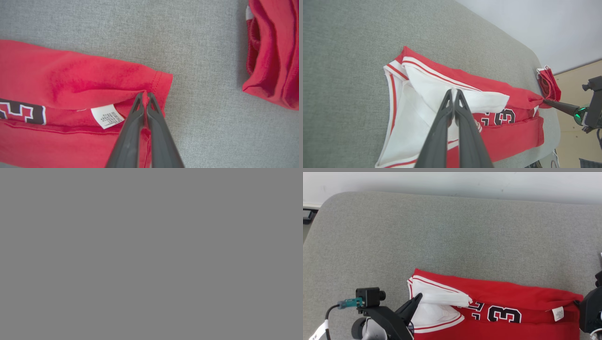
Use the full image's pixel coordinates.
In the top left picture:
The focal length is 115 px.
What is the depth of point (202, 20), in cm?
13.7
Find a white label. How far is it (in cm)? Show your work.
Position in the image: (107, 119)
Endpoints: (95, 119), (116, 110)
Size in the image = √((116 - 95)² + (119 - 110)²) = 23 px
Actual size ≈ 2.6 cm
Distance = focal length × actual size / size in the image = 115 × 2.6 / 23 = 13.0 cm
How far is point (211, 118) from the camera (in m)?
0.14
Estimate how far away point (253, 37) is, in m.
0.12
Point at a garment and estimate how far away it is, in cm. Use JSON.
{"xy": [70, 77], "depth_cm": 11.8}
